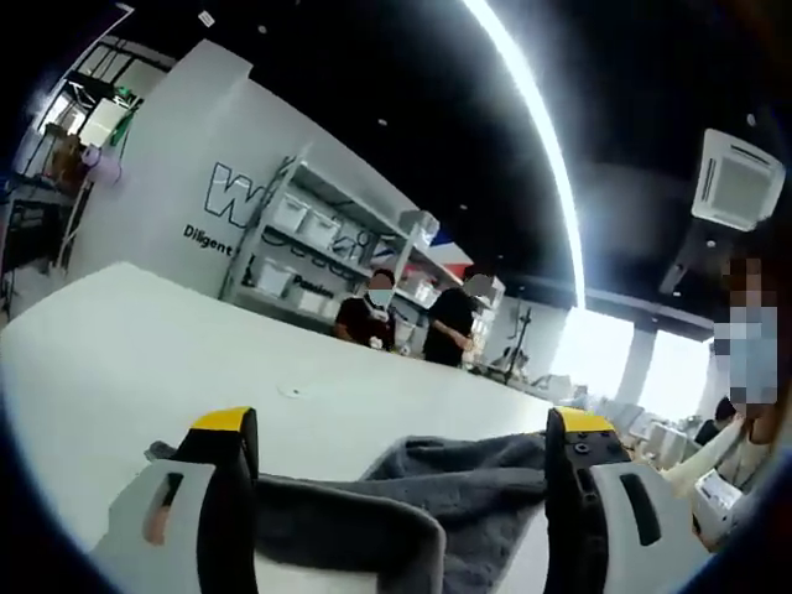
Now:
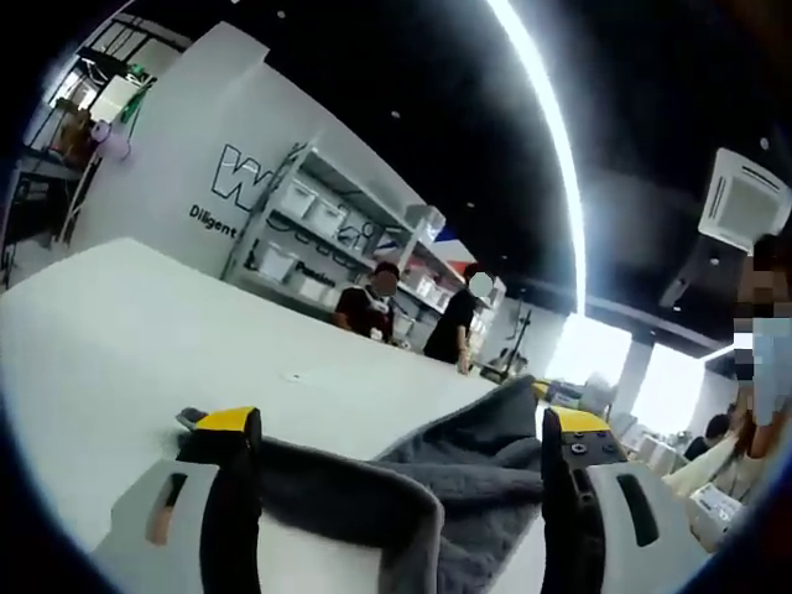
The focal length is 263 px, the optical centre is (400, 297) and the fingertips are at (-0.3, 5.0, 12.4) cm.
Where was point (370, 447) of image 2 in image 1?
[362, 459]
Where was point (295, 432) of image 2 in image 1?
[291, 448]
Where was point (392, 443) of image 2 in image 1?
[382, 454]
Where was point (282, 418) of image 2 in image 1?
[279, 435]
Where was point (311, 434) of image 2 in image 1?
[308, 449]
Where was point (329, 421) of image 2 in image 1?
[327, 434]
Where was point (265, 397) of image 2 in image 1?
[262, 414]
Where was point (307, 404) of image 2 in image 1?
[305, 418]
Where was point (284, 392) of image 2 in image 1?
[281, 408]
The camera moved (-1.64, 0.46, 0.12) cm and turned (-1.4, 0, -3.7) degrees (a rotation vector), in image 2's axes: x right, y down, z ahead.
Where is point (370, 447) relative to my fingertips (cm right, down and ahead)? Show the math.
Match in image 1: (362, 459)
Lens distortion: too large to triangulate
Depth by eye ≈ 29.2 cm
Right of the camera ≈ -3.8 cm
Down from the camera ≈ 19.0 cm
Offset = (right, down, depth) - fingertips = (-3.8, 19.0, 29.2) - (-0.3, 5.0, 12.4) = (-3.5, 14.0, 16.8) cm
Between the fingers? no
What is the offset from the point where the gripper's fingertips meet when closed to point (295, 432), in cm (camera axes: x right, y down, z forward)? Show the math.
Match in image 1: (291, 448)
Lens distortion: too large to triangulate
Depth by eye ≈ 24.5 cm
Right of the camera ≈ -11.6 cm
Down from the camera ≈ 14.9 cm
Offset = (right, down, depth) - fingertips = (-11.6, 14.9, 24.5) - (-0.3, 5.0, 12.4) = (-11.3, 9.9, 12.1) cm
Between the fingers? no
